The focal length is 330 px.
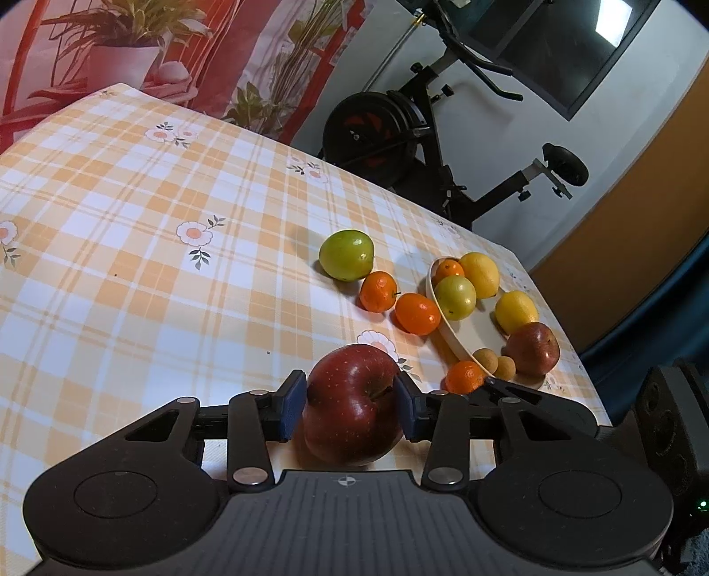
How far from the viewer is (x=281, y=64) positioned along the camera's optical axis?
26.49 inches

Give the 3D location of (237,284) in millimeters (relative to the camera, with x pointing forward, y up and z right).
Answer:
(232, 11, -79)

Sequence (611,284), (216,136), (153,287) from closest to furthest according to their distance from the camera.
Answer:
(153,287) < (216,136) < (611,284)

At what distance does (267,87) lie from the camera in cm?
71.0

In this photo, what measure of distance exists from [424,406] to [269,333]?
0.459 feet

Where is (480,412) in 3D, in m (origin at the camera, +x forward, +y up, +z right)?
(0.092, -0.035, 0.041)

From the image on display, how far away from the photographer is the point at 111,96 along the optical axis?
0.307 m

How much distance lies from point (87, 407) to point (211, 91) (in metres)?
0.702

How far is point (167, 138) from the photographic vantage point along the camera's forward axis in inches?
12.02

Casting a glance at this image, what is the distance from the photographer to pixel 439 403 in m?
0.100

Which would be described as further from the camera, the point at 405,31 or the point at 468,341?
the point at 405,31

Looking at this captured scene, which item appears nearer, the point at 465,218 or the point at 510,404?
the point at 510,404

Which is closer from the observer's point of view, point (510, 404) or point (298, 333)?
point (510, 404)

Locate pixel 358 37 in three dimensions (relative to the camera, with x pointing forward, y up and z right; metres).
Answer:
(1.175, 1.208, 0.052)

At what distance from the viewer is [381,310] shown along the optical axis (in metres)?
0.280

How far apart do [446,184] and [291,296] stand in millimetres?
984

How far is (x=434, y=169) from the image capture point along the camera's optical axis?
48.77 inches

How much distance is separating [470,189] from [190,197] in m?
1.432

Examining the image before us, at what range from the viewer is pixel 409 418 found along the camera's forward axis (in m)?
0.107

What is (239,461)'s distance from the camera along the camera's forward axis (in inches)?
2.58

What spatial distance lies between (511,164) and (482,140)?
17.1 centimetres

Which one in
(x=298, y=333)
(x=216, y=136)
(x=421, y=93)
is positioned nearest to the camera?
(x=298, y=333)
